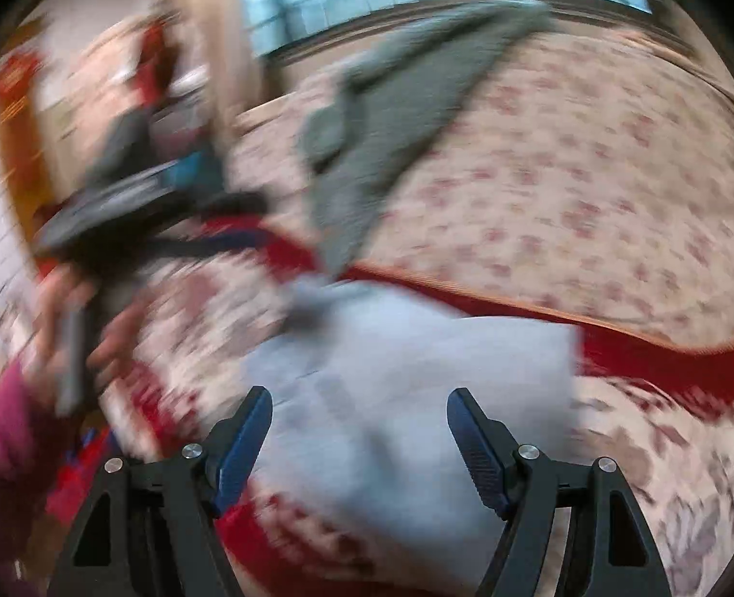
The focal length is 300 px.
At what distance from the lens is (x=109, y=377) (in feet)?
0.469

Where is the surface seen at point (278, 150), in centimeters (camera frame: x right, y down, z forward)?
(-23.6, -40.3, 70.4)

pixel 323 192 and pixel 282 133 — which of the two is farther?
pixel 282 133

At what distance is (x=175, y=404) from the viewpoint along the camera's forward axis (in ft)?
1.155

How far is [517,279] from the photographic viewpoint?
42.2 centimetres

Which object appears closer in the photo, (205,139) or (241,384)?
(241,384)

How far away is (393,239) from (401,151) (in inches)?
6.50

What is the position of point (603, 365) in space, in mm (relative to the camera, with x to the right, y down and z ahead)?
(333, 89, 310)

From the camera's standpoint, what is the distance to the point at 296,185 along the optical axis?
2.186 feet

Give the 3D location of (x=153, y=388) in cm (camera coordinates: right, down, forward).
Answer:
(-35.7, 14.8, 38.4)

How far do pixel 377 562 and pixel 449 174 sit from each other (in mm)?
551

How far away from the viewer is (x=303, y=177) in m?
0.655

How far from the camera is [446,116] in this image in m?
0.430

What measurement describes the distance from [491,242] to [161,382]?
59.7cm

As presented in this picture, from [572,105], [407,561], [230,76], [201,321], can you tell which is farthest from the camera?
[230,76]

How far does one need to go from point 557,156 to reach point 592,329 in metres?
0.277

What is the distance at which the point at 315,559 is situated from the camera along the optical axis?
17.4cm

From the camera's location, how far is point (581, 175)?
1.147 ft

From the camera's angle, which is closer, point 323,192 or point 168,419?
point 168,419

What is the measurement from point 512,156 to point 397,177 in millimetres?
217

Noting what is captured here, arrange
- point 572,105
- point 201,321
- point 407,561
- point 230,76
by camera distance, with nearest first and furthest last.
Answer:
point 407,561
point 572,105
point 201,321
point 230,76

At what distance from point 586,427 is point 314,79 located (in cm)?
87.4

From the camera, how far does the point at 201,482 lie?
0.059 m
